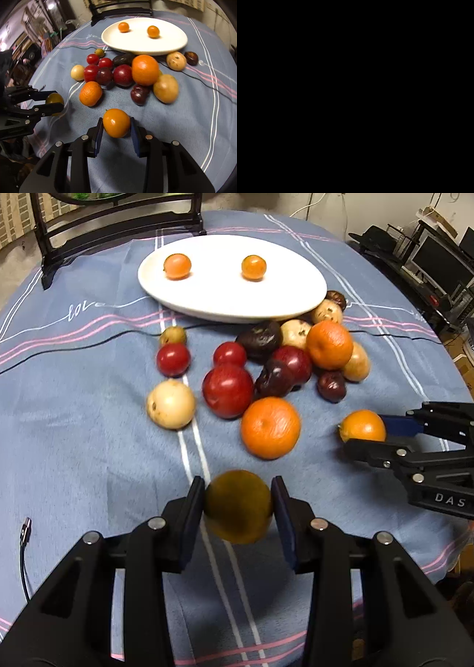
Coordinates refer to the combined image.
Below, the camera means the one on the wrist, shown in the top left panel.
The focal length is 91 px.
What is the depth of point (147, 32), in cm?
20.2
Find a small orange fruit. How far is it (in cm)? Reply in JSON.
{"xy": [116, 125], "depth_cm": 10.1}
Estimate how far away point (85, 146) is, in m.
0.069
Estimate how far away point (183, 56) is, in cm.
13.8
